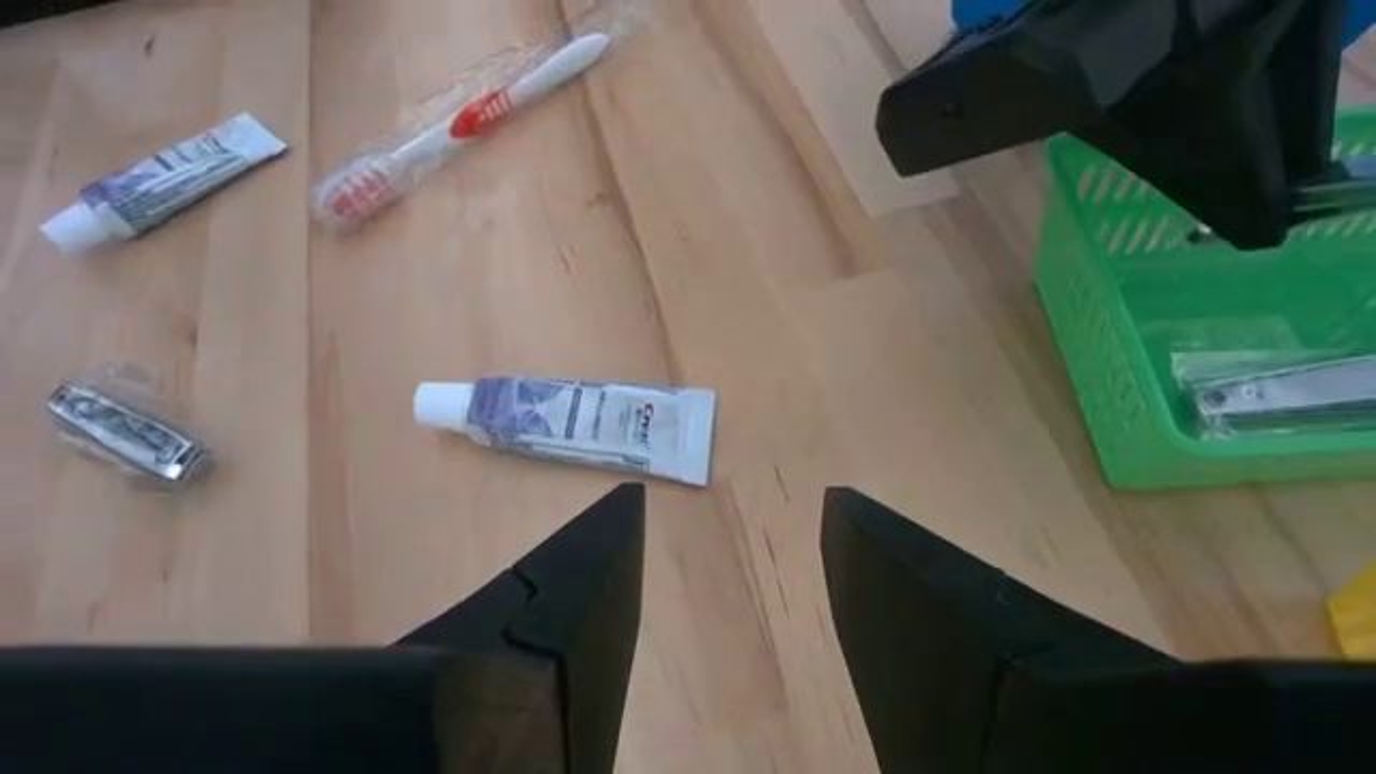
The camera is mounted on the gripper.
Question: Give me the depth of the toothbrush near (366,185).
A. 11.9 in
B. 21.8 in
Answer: A

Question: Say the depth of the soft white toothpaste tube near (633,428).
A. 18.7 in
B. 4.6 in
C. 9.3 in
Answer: C

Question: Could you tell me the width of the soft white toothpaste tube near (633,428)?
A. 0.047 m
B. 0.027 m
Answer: B

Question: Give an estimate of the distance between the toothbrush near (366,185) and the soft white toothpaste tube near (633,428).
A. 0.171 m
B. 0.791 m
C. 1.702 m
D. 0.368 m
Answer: A

